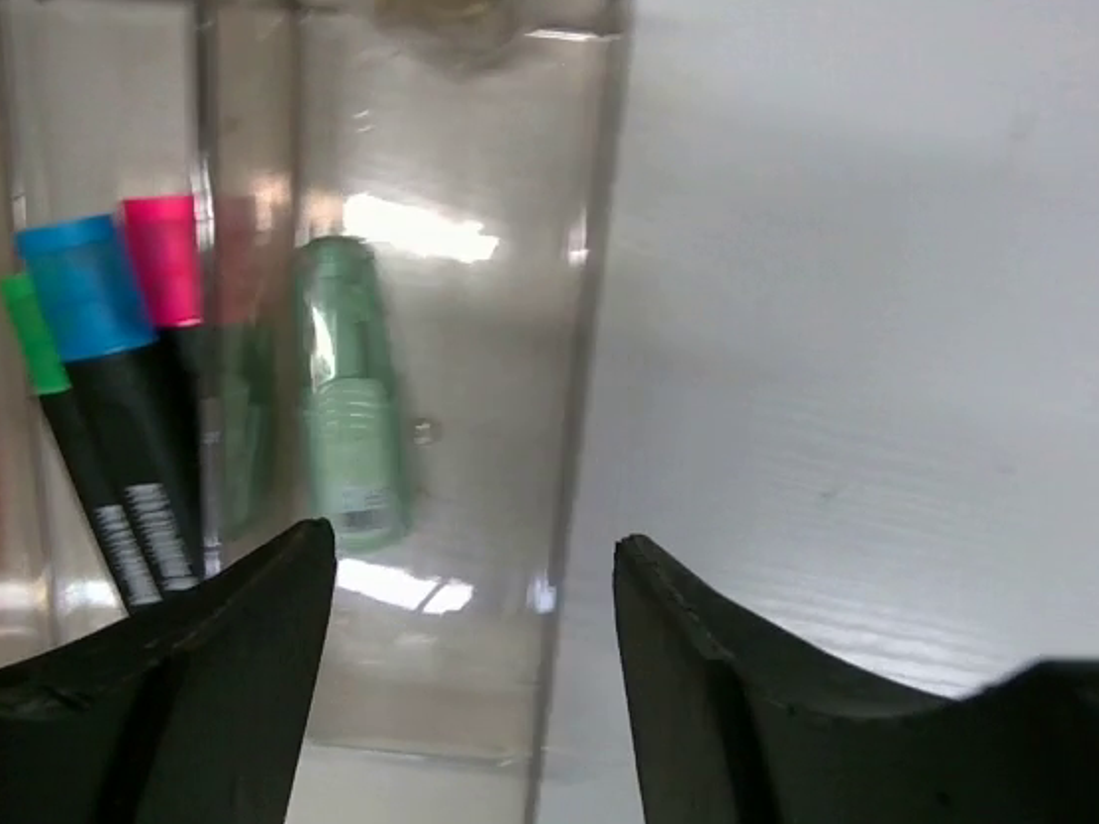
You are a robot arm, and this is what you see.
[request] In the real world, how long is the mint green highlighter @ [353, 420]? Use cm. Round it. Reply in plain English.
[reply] The longest visible dimension of the mint green highlighter @ [353, 420] is 9 cm.
